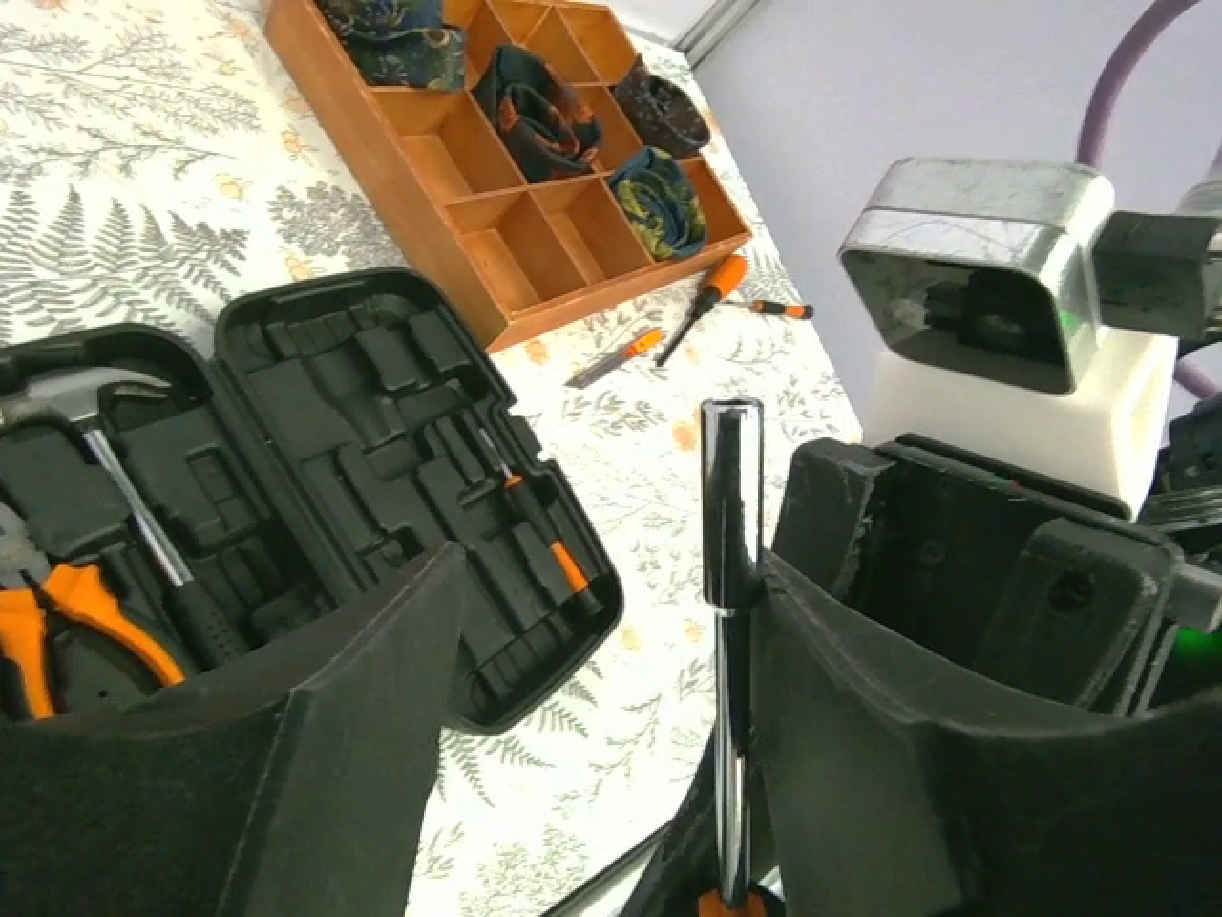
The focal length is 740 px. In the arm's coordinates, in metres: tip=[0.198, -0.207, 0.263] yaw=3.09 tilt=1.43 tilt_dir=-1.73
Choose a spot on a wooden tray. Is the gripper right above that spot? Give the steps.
Wooden tray: pixel (527, 258)
Where the gripper would land: (247, 735)
Offset right in the picture ≈ 0.111 m
Offset up in the picture ≈ 0.340 m
Picture right, in the arm's axes = (cos(yaw), sin(yaw)) = (cos(3.09), sin(3.09)) = (-0.999, 0.052)
Picture up, in the arm's axes = (-sin(yaw), cos(yaw)) = (-0.052, -0.999)
Move = offset right × picture right + offset up × picture up = 0.111 × (-0.999, 0.052) + 0.340 × (-0.052, -0.999) = (-0.129, -0.334) m
New position = tip + move = (0.198, -0.207) + (-0.129, -0.334) = (0.069, -0.541) m
Length of the move = √((-0.129)² + (-0.334)²) = 0.358 m
Lined up (within 0.02 m)? 0.358 ≥ 0.02, so no
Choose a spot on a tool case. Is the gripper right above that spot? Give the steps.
Tool case: pixel (308, 459)
Where the gripper would land: (247, 735)
Offset right in the picture ≈ -0.006 m, after correcting for the viewing angle (in raw pixels, the point is right of the landing spot)
Offset up in the picture ≈ 0.128 m
Picture right, in the arm's axes = (cos(yaw), sin(yaw)) = (cos(3.09), sin(3.09)) = (-0.999, 0.052)
Picture up, in the arm's axes = (-sin(yaw), cos(yaw)) = (-0.052, -0.999)
Move = offset right × picture right + offset up × picture up = -0.006 × (-0.999, 0.052) + 0.128 × (-0.052, -0.999) = (-0.001, -0.128) m
New position = tip + move = (0.198, -0.207) + (-0.001, -0.128) = (0.197, -0.335) m
Length of the move = √((-0.001)² + (-0.128)²) = 0.128 m
Lined up (within 0.02 m)? 0.128 ≥ 0.02, so no
